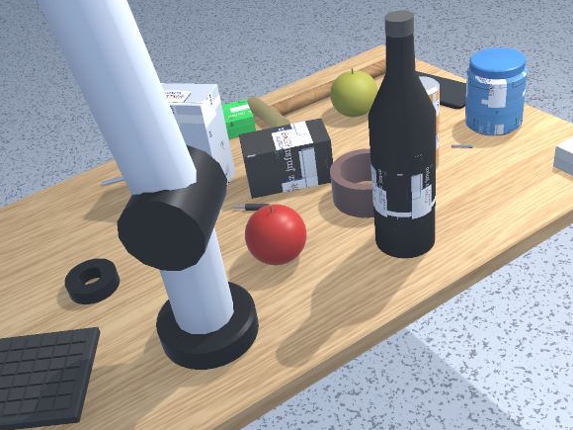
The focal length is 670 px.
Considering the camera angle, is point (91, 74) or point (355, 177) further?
point (355, 177)

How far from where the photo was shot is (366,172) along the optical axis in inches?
38.95

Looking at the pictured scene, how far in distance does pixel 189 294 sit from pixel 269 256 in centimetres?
15.6

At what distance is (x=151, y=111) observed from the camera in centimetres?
59.2

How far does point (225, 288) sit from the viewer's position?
0.739m

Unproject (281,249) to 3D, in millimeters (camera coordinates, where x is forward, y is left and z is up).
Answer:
(832, 7, -43)

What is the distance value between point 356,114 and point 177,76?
1.835 meters

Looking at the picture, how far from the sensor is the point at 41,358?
30.43 inches

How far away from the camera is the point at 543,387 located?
1395 mm

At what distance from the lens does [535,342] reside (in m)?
1.487

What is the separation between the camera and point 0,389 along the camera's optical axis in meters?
0.741

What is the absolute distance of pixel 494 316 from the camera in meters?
1.560

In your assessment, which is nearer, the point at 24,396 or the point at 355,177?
the point at 24,396

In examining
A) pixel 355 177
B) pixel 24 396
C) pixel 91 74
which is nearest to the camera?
pixel 91 74

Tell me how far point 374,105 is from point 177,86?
34.4 centimetres

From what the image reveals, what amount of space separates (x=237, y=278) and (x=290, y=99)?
428mm

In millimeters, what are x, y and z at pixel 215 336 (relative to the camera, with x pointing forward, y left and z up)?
(741, 78, -134)
